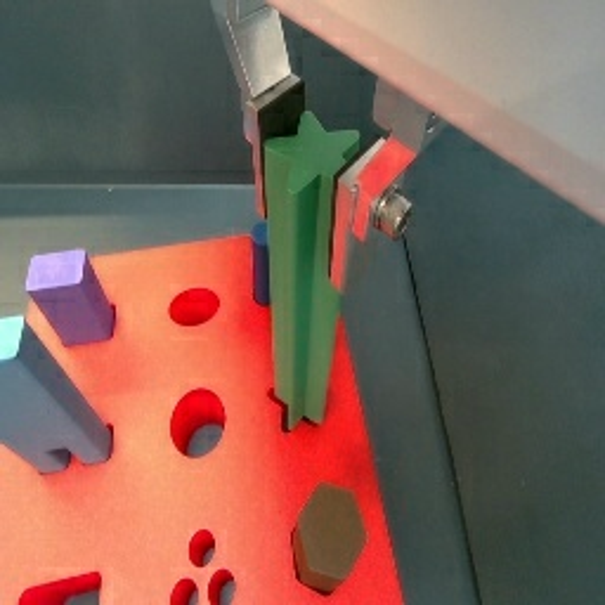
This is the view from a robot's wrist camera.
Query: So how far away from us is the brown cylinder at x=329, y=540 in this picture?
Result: around 16.7 cm
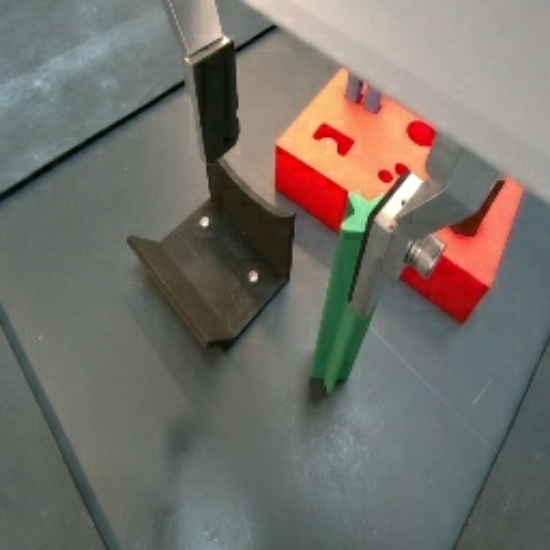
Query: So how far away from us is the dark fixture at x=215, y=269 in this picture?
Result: around 33.9 cm
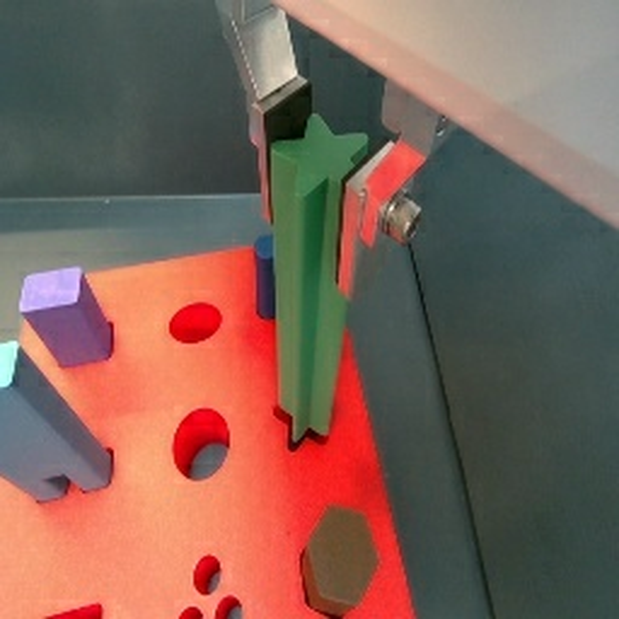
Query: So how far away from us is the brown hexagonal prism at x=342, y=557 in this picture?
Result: around 16.6 cm
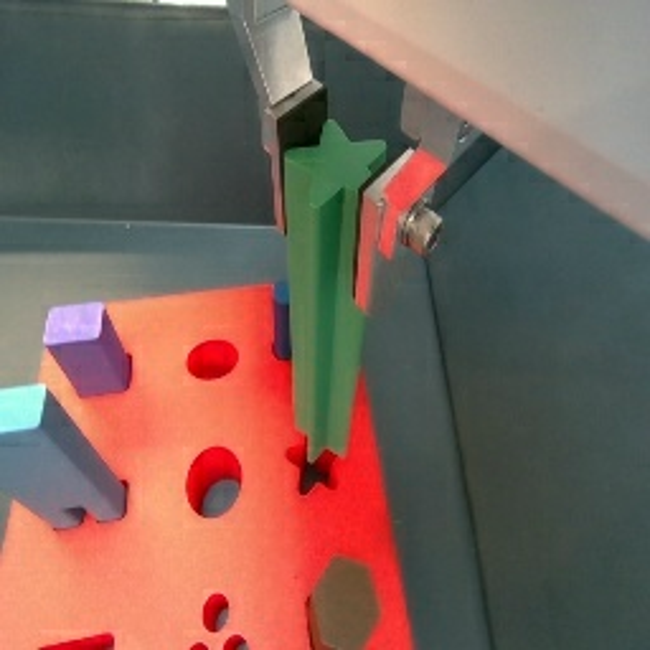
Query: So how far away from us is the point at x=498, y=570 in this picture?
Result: around 27.1 cm
